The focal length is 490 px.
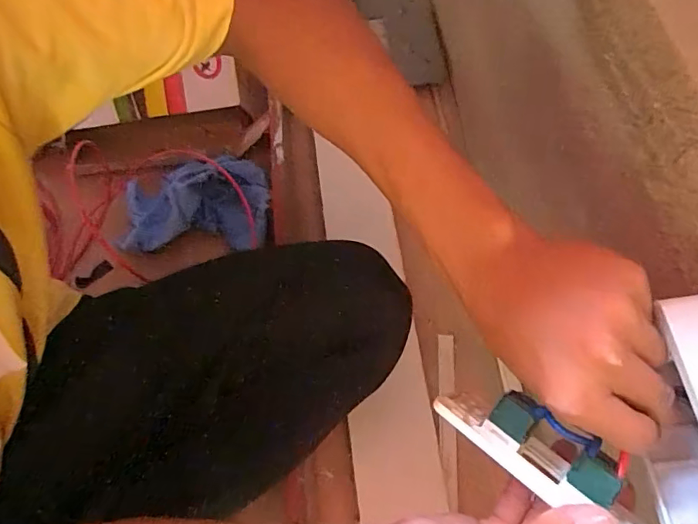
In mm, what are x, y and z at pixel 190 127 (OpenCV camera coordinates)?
(-228, -193, 704)

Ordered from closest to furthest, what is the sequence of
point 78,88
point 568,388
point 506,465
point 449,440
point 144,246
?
point 568,388 < point 506,465 < point 78,88 < point 449,440 < point 144,246

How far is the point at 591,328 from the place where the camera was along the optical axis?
21.0cm

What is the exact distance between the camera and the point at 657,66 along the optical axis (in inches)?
10.70

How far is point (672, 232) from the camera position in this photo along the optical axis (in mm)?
273

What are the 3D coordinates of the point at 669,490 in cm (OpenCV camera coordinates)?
(17.3, 12.3, 26.3)

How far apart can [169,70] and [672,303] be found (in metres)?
0.303

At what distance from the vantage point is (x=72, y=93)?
0.284 metres

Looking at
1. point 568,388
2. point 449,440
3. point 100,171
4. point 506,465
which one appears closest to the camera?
point 568,388

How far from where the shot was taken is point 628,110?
30.6 cm

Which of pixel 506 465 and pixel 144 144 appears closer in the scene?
pixel 506 465

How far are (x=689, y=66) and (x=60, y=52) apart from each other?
1.063ft

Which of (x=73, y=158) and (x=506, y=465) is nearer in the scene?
(x=506, y=465)

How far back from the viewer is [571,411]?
0.212 m

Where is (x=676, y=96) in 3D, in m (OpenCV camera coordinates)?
(0.171, -0.086, 0.255)

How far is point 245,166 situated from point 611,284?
53.8cm

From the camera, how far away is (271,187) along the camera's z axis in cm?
67.2

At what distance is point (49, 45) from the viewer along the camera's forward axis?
248 mm

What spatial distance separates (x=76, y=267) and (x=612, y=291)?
65.8 centimetres

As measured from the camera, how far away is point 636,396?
8.71 inches

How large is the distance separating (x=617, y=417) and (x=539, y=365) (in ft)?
0.129

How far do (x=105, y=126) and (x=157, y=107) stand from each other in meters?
0.083

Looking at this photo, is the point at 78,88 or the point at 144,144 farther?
the point at 144,144
